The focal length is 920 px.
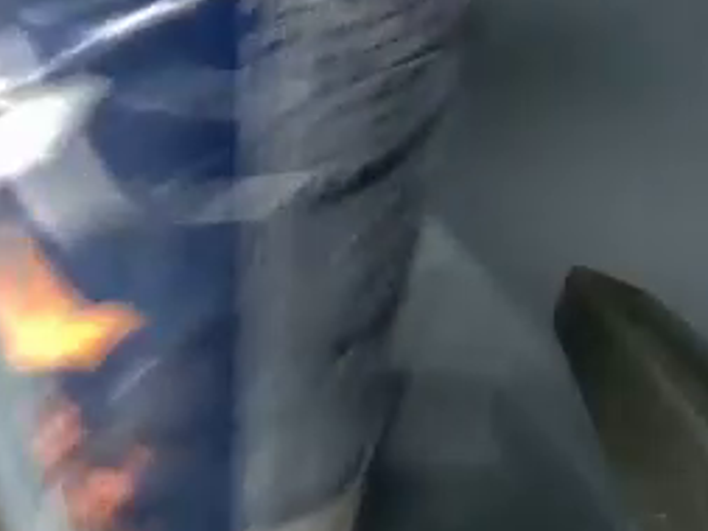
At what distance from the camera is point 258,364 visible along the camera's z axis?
12.8 cm

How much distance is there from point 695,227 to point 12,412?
0.648 feet

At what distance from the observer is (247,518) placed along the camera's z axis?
14.9 centimetres

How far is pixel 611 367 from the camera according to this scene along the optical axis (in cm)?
11.7

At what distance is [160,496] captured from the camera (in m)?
0.146

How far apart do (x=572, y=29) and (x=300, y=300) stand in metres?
0.252

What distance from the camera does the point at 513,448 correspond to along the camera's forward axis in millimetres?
228

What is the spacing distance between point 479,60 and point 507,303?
0.342 ft

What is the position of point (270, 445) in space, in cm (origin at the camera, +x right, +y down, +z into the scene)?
(-1.3, 2.8, 13.9)

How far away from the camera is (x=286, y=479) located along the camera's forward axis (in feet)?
0.477

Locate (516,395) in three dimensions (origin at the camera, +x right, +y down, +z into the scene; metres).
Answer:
(0.039, 0.032, 0.238)

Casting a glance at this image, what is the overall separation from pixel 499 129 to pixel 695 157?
2.28 inches

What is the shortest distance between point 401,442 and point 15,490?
9.2 centimetres

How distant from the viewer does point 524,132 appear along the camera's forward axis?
0.305 meters

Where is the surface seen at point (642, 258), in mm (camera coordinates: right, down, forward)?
(77, -1, 276)

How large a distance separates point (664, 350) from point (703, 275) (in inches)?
6.84

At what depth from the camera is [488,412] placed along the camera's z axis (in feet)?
0.767

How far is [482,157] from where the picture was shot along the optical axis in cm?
29.5
